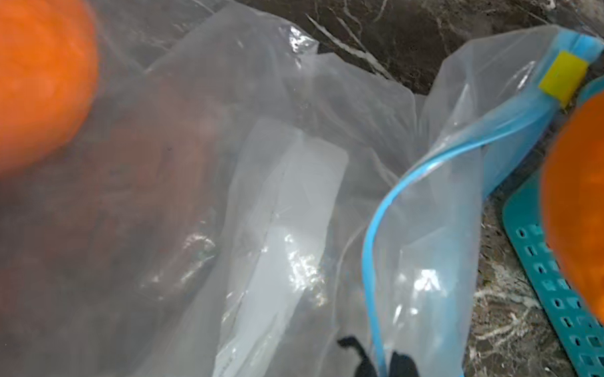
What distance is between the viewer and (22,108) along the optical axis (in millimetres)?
159

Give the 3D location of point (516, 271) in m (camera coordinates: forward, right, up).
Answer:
(0.278, 0.138, -0.050)

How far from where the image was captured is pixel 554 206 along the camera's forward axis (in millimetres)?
110

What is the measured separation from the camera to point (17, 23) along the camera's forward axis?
154mm

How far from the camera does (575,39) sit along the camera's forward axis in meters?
0.131

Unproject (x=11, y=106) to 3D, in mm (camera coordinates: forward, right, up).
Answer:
(156, -89, 26)

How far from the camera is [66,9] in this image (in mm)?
167

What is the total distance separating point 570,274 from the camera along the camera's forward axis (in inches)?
4.26

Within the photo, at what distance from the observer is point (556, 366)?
0.266 m

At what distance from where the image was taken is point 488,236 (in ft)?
0.915

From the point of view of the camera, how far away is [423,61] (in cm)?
30.8
